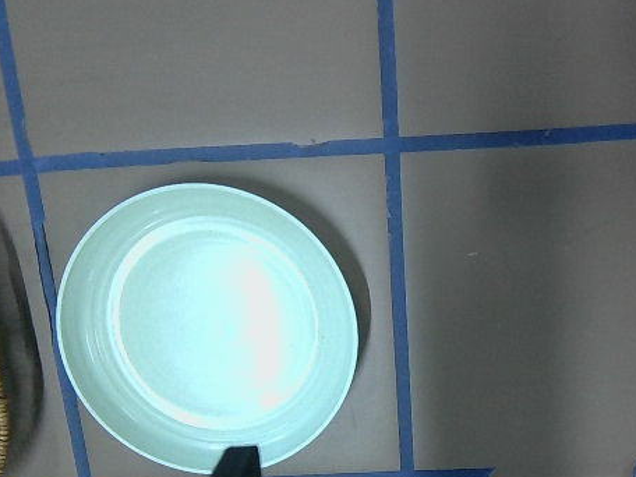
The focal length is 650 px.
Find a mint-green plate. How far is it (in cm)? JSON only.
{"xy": [207, 321], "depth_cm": 44.5}
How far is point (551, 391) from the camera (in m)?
0.46
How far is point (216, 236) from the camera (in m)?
0.43
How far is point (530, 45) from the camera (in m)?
0.40
